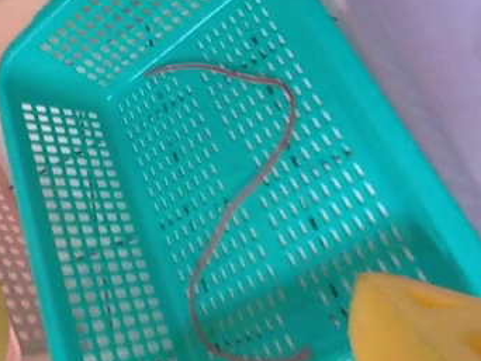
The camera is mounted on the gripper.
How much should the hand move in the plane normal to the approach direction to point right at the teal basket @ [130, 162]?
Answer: You'd move 35mm left and 200mm down.
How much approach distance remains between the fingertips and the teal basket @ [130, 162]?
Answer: That'd be 355mm.
